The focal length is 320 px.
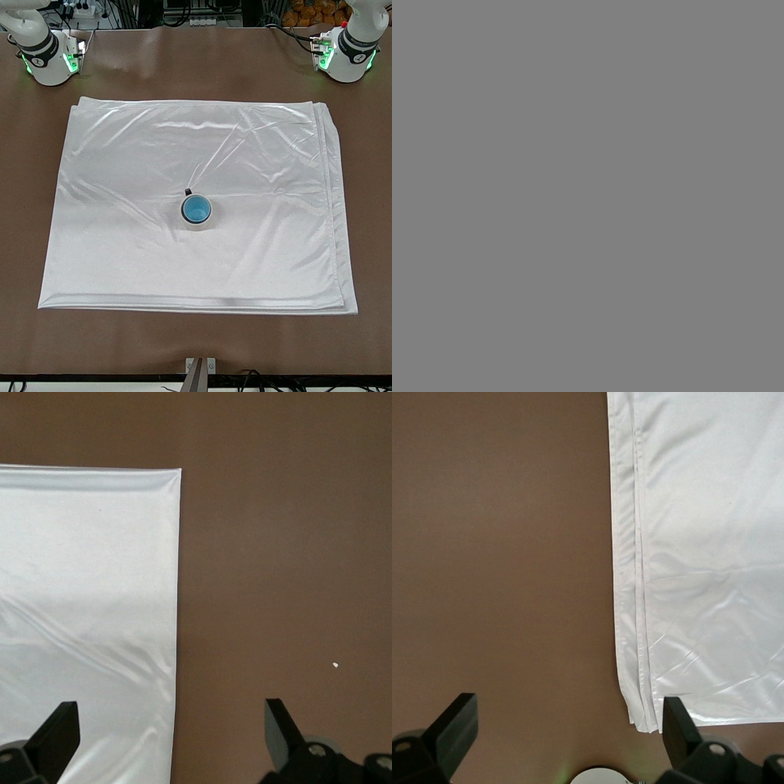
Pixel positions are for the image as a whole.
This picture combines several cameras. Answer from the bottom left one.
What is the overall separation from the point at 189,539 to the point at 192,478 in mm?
112

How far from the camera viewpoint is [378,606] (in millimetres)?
586

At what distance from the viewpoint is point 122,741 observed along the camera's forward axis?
0.613m

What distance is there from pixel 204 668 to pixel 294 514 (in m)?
0.333

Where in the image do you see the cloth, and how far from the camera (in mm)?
(53,555), 598 mm

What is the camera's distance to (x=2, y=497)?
594mm

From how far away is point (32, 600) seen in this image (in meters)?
0.606

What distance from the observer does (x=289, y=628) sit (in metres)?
0.593

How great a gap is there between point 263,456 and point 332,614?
1.039ft

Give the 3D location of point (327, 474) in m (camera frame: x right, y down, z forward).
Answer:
(0.238, -0.207, 0.572)

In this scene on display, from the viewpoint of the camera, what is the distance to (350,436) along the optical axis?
567 millimetres

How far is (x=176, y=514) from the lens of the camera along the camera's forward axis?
0.585 metres

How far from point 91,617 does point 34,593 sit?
0.119m

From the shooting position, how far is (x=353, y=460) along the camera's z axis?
0.569 m

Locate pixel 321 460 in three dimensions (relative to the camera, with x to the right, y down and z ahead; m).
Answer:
(0.227, -0.232, 0.571)
